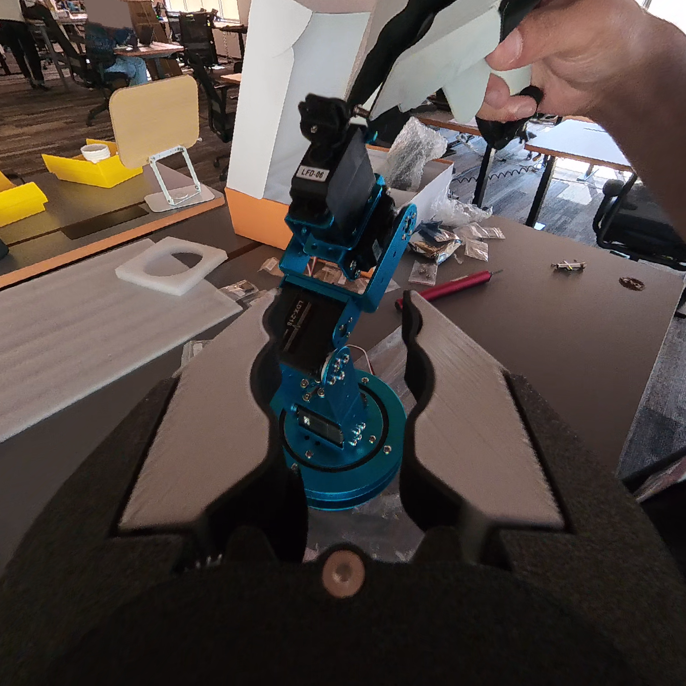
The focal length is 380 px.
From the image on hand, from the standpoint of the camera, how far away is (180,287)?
0.539 meters

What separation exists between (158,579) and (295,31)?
20.82 inches

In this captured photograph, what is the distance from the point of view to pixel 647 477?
317mm

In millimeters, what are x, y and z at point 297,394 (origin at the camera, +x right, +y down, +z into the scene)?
(-31, 34, 252)

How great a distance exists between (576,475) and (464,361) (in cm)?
3.6

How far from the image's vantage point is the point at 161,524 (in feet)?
0.207

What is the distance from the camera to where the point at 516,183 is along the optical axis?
355.7cm

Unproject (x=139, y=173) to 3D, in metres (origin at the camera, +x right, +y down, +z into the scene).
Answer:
(-0.856, -0.715, 1.575)

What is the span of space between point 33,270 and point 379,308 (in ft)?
3.670

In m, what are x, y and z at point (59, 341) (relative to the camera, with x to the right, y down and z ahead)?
(-0.355, -0.003, 0.478)

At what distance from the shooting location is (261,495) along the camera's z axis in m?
0.071

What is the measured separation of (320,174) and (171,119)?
1.392 meters

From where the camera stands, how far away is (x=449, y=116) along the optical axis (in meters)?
2.513

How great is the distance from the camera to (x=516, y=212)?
3.110m

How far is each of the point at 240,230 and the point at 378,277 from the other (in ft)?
1.773

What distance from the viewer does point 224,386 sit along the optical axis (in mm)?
89

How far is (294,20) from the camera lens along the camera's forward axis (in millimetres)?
409
